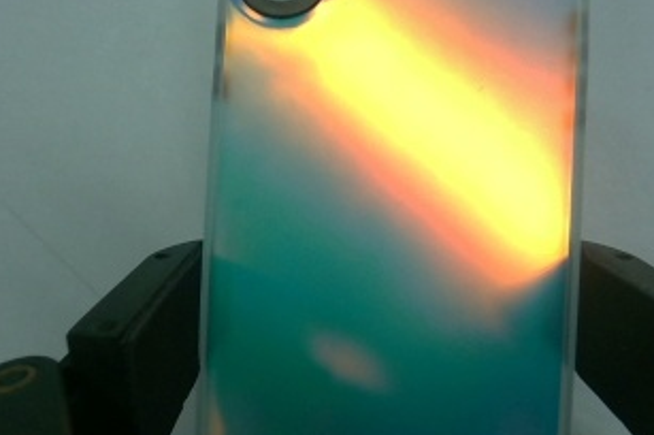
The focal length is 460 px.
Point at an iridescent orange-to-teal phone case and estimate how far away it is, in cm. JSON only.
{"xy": [388, 239], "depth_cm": 8.2}
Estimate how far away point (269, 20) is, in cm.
8.2
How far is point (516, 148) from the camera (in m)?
0.080
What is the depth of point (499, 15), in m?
0.081
